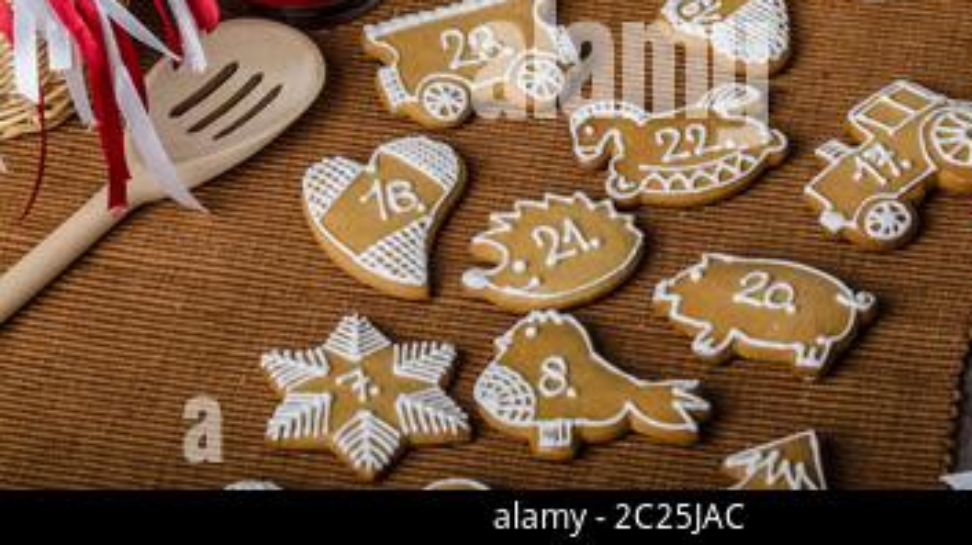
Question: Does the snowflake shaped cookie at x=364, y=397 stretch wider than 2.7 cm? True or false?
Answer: true

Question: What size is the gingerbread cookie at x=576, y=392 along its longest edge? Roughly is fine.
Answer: 7 cm

